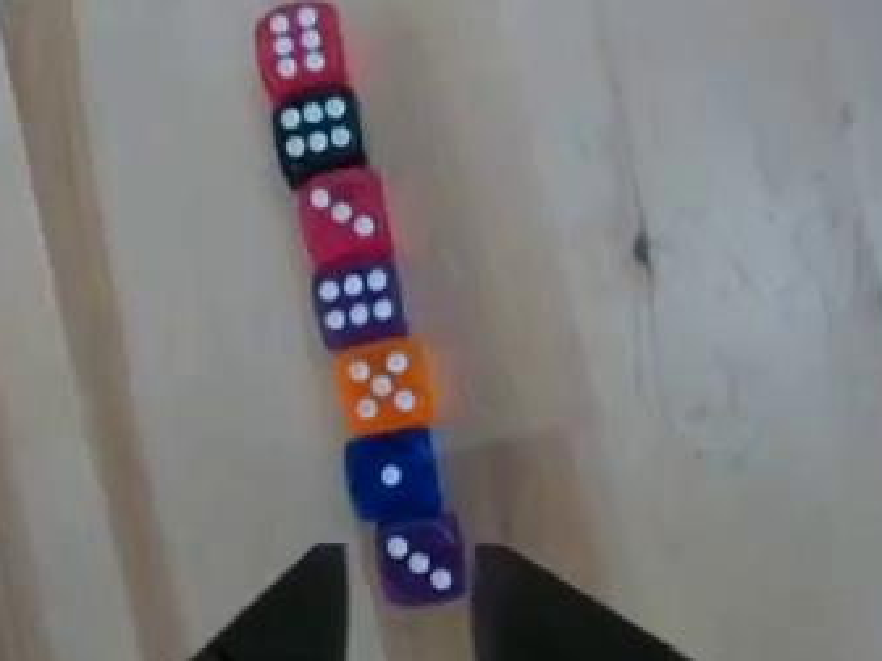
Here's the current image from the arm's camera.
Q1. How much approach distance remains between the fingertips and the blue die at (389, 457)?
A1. About 1.1 in

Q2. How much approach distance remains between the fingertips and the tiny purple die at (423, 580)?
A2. About 0.7 in

